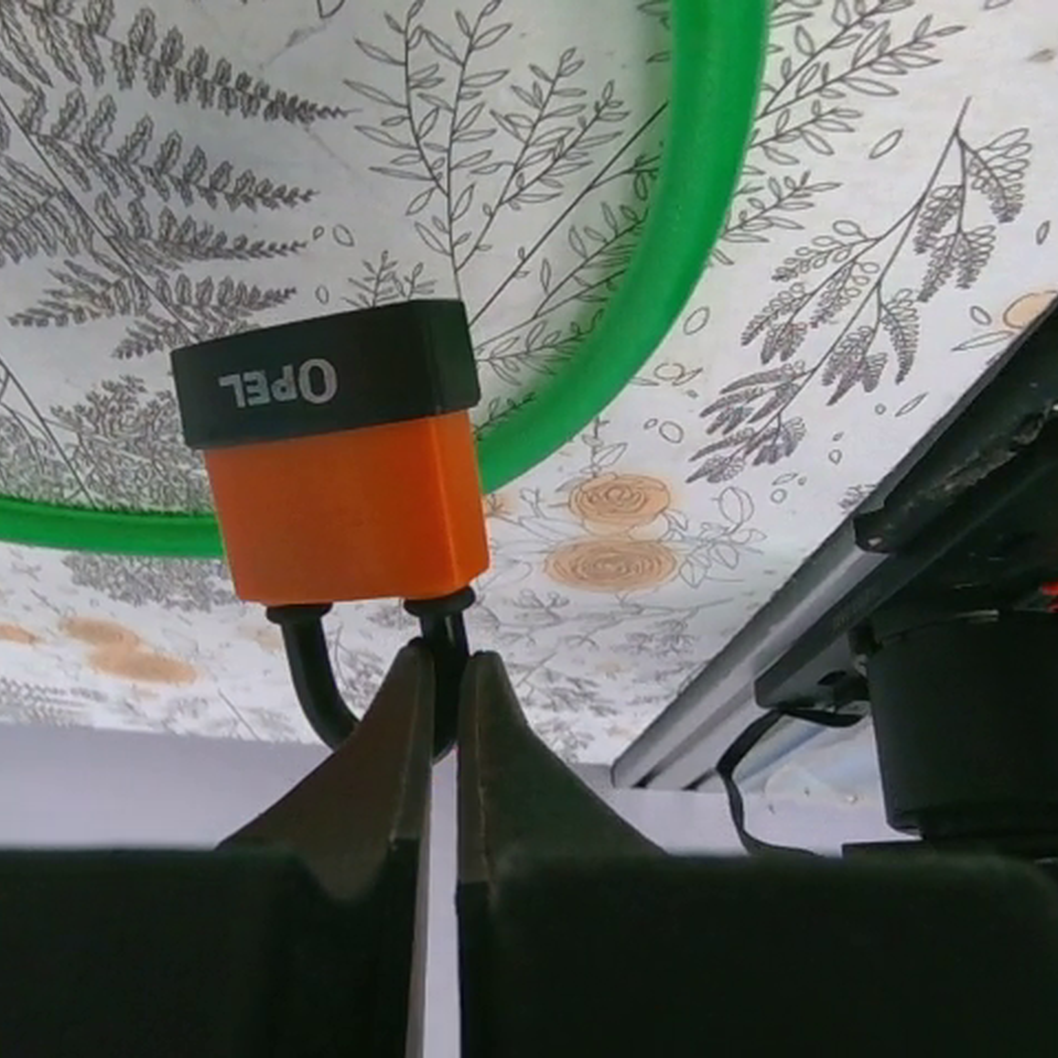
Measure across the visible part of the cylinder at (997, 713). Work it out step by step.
True size ≈ 5.7 cm
Endpoints: (987, 614), (1011, 831)
Apparent size = √((1011 - 987)² + (831 - 614)²) = 218 px
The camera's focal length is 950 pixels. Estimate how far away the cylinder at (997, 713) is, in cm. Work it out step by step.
Distance = focal length × true size / apparent size = 950 × 5.7 / 218 = 24.8 cm
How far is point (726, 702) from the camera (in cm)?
39.7
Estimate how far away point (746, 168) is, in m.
0.148
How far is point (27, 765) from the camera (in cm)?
54.7
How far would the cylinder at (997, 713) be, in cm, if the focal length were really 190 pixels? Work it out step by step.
Distance = focal length × true size / apparent size = 190 × 5.7 / 218 = 5.0 cm
